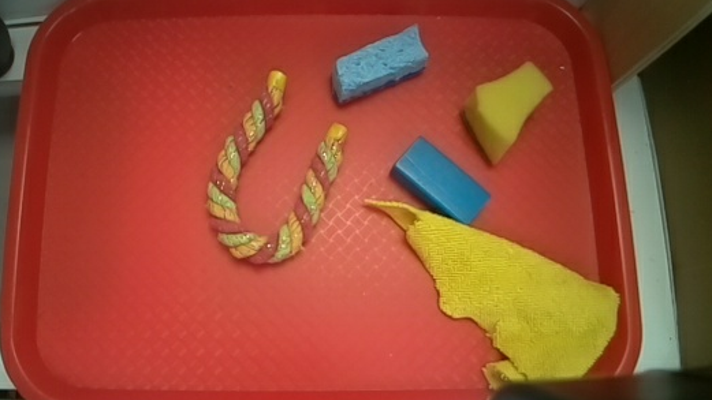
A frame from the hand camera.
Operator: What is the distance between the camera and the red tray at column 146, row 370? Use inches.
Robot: The camera is 10.9 in from the red tray at column 146, row 370.
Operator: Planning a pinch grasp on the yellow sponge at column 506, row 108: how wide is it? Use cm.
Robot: About 3.7 cm across.
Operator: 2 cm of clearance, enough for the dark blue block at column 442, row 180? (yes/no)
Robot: No.
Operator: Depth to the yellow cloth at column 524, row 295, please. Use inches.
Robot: About 10.7 in from the camera.
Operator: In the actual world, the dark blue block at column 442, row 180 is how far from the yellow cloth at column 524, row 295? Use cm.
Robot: Close to 8.7 cm.
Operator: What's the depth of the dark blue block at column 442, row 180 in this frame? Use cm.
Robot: Approximately 28.2 cm.
